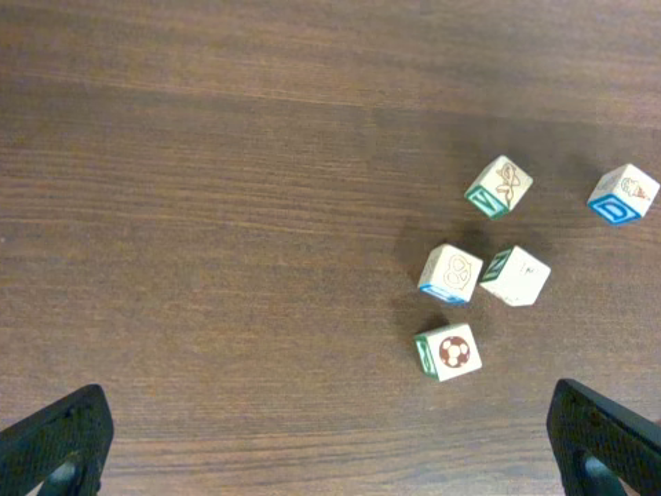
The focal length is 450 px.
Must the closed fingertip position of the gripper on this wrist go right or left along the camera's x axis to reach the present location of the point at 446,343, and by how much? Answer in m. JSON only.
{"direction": "right", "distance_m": 0.076}

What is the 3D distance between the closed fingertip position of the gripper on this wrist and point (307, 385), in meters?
0.221

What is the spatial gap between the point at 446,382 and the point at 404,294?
6.9cm

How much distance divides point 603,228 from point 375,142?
0.646 ft

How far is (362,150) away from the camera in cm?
34.6

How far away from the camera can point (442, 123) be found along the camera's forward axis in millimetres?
358

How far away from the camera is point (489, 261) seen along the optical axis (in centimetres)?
33.9

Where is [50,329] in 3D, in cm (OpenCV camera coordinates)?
(-18.6, 5.4, 29.5)

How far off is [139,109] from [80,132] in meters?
0.045

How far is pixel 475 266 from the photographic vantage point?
0.304 meters

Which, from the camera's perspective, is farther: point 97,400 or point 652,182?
point 652,182

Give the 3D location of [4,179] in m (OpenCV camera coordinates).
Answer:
(-0.227, -0.048, 0.311)

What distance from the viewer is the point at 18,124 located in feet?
1.049

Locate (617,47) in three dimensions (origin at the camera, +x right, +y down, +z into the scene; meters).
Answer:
(0.256, -0.178, 0.392)

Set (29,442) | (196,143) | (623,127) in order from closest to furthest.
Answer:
(29,442), (196,143), (623,127)

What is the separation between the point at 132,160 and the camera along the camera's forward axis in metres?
0.324

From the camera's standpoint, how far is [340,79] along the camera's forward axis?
13.99 inches

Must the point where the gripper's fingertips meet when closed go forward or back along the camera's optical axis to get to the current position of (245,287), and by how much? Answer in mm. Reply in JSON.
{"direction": "forward", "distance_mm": 220}

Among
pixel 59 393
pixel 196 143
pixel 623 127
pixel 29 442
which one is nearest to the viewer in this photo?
pixel 29 442

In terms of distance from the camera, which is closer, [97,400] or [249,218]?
[97,400]

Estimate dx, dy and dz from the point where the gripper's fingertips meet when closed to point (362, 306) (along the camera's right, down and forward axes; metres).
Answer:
(0.024, 0.008, 0.227)

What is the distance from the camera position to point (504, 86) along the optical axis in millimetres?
371

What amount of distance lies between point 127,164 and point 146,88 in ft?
0.201

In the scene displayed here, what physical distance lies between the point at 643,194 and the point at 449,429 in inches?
8.91

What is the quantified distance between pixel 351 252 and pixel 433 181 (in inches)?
3.41

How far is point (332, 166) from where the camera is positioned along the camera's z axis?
34.0cm
